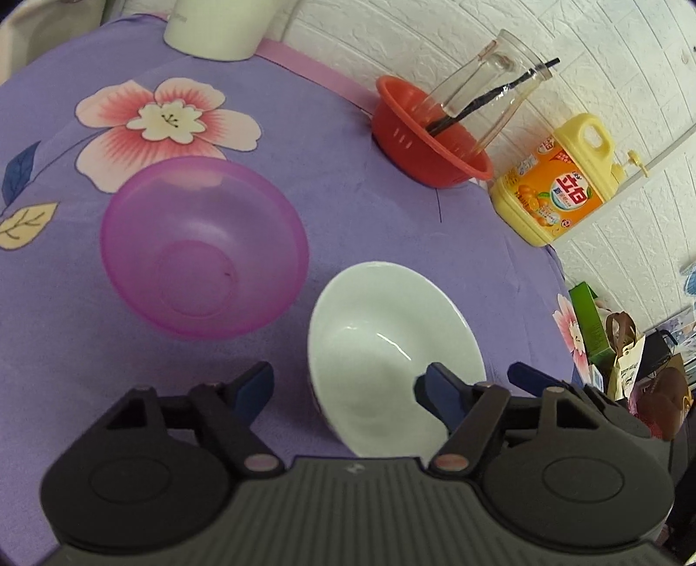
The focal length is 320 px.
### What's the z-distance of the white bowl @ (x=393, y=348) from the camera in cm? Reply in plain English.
The depth at the white bowl @ (x=393, y=348) is 19.6 cm.

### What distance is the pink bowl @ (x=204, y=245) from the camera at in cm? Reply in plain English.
In camera coordinates, the pink bowl @ (x=204, y=245) has a depth of 17.5 cm.

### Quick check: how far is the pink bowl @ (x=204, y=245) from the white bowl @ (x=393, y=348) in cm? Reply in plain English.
Measured in 3D, the distance from the pink bowl @ (x=204, y=245) to the white bowl @ (x=393, y=348) is 13.0 cm.

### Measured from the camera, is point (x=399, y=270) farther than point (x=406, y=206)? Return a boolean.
False

